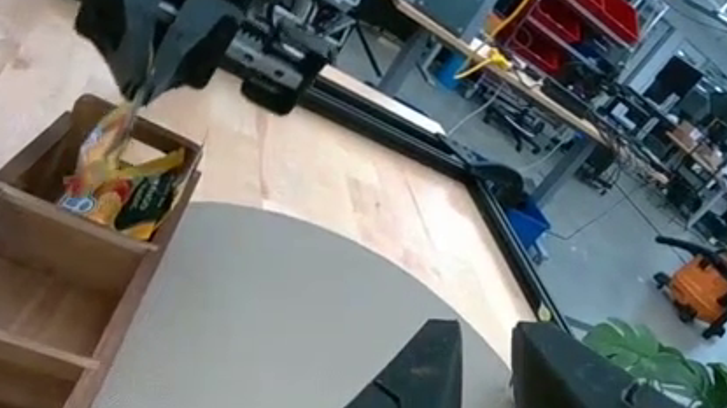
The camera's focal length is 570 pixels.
<question>Relative to the gripper, how far over to the left or right is the wooden tray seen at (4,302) (m)?</question>
<answer>0.208 left</answer>
